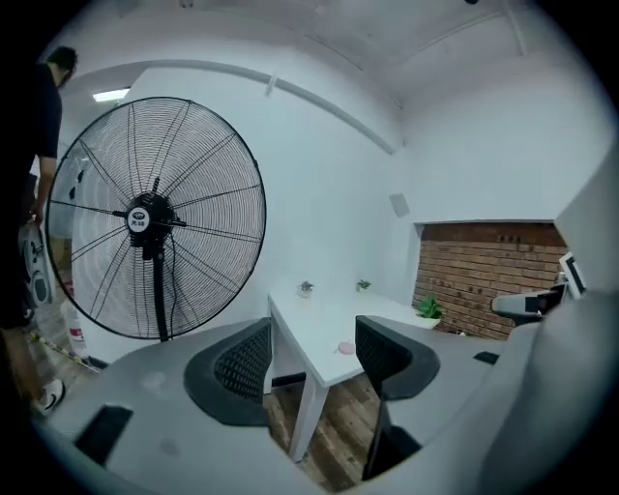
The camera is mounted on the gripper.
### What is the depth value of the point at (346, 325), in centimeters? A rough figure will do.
52 centimeters.

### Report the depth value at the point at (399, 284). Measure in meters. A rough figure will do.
I'd estimate 1.14 meters.

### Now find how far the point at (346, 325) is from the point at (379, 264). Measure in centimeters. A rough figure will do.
About 81 centimeters apart.

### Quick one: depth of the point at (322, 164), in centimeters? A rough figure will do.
Estimated at 88 centimeters.

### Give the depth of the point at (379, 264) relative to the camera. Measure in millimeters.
The point at (379, 264) sits about 1179 millimeters away.

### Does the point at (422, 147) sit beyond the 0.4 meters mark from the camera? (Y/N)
Y

